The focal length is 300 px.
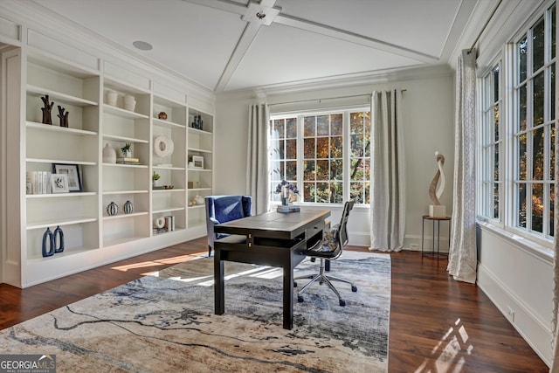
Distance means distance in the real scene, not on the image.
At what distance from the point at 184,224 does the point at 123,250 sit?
1306 mm

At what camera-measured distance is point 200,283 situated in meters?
3.17

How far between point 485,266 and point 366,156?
254 centimetres

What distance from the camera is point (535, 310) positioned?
1985 mm

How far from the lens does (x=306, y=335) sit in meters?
2.12

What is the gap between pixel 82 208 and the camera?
402 cm

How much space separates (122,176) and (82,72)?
1.56 m

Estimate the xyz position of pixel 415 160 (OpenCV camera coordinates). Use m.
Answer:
(2.16, -0.42, 4.77)

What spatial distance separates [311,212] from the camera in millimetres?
3537

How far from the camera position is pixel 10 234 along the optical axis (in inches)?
124

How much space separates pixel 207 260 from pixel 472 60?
159 inches

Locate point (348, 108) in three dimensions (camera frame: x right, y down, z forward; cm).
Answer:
(118, -134, 516)

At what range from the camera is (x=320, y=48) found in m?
3.97

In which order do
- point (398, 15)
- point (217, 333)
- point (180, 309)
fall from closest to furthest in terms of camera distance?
1. point (217, 333)
2. point (180, 309)
3. point (398, 15)

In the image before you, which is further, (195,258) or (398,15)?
(195,258)

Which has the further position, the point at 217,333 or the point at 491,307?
the point at 491,307

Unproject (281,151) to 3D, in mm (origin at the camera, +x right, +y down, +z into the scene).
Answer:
(42, -664, 5688)

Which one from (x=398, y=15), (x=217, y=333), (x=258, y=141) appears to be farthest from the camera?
(x=258, y=141)

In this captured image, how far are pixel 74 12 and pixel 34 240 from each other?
8.49ft

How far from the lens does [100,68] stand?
3.84 m

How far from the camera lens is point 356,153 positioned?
17.0 feet

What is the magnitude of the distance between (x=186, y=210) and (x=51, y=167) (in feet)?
7.16
